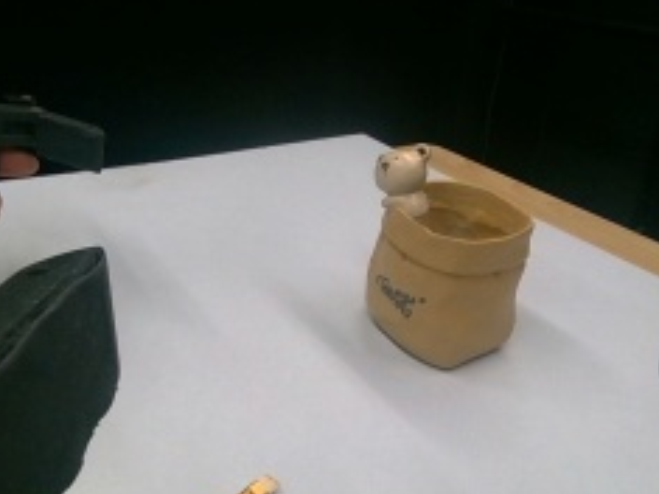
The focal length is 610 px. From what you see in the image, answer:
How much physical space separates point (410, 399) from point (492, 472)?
0.053m

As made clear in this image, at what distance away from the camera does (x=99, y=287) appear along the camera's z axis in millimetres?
85

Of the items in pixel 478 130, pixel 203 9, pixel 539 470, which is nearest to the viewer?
pixel 539 470

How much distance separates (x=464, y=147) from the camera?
1.527 m

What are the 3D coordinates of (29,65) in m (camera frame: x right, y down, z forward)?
(-0.430, -0.260, 0.865)

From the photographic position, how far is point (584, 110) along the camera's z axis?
1.455 m

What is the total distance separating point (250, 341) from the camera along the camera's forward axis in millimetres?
334

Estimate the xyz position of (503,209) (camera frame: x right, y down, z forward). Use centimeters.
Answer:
(9.5, -2.1, 33.4)

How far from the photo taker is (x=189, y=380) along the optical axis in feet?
0.994

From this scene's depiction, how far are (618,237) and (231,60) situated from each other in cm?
76.4

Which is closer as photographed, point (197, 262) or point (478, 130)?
point (197, 262)

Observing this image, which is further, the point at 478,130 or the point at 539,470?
the point at 478,130

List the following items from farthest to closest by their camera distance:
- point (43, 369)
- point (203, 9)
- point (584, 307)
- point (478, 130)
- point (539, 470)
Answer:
point (478, 130)
point (203, 9)
point (584, 307)
point (539, 470)
point (43, 369)

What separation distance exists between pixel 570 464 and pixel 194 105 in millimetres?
931

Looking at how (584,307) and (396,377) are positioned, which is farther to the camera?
(584,307)

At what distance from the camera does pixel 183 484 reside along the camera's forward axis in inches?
9.71

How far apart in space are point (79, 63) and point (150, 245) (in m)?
0.610

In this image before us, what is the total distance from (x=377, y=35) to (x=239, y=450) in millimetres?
1141

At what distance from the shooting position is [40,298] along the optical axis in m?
0.074

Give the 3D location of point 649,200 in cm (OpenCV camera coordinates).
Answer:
(78.8, -11.5, 149.0)

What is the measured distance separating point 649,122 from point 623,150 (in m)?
0.084

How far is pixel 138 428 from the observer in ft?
0.892

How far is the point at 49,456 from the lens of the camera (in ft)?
0.237
